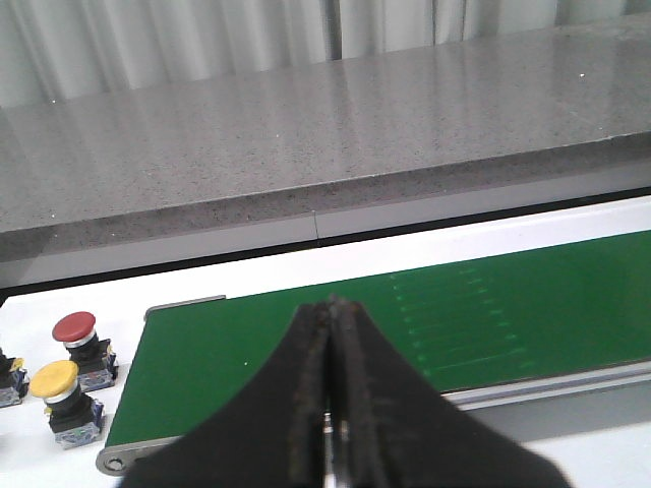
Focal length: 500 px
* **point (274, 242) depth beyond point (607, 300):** 0.253 m
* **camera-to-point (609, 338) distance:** 0.382 m
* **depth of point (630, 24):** 1.069 m
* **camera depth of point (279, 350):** 0.088 m
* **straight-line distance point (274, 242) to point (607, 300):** 0.394 m
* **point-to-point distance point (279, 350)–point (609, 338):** 0.375 m
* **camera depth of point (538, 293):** 0.434 m
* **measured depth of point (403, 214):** 0.656 m
